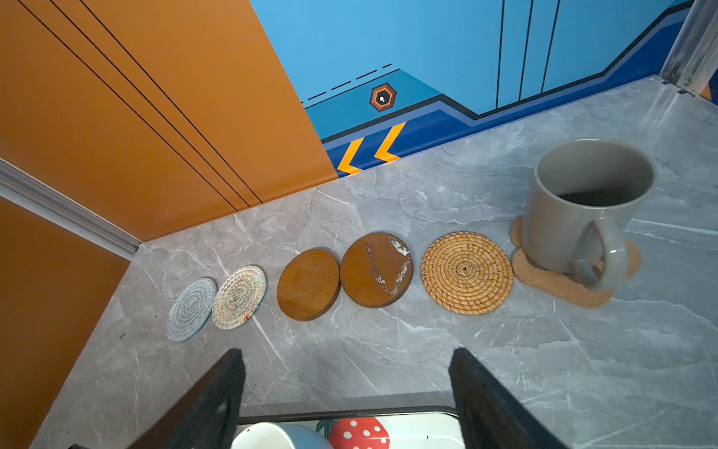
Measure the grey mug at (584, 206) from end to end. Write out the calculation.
True span ≈ 13.1 cm
Edges: (563, 273), (605, 140)
Apparent span = sqrt((605 - 563)^2 + (273 - 140)^2) = 139 px
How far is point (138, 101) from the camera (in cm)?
42.7
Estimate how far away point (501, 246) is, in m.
0.330
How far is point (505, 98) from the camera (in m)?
0.444
